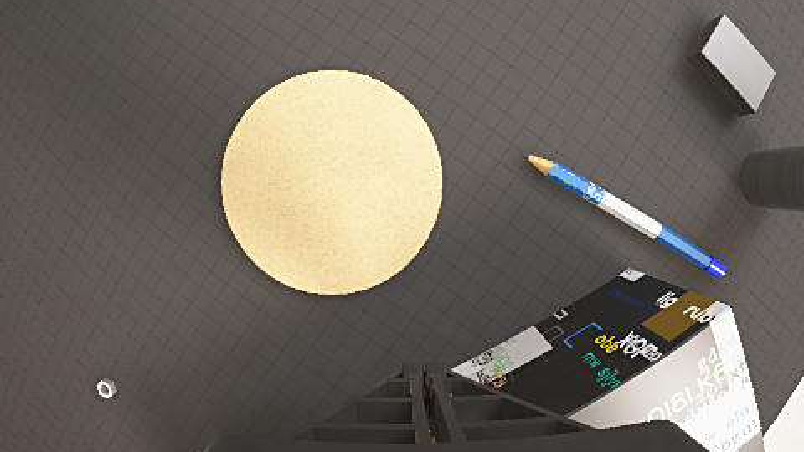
The move that takes the tool tip to the coaster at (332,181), in its own frame, is 3.7 centimeters left, 6.8 centimeters up and 5.5 centimeters forward.
The left/right gap between the gripper fingers and the pencil measures 10.0 centimeters right.
As far as I can tell, the nut is 22.1 centimeters from the camera.
Aligning the TCP with the nut requires a shift to the left.
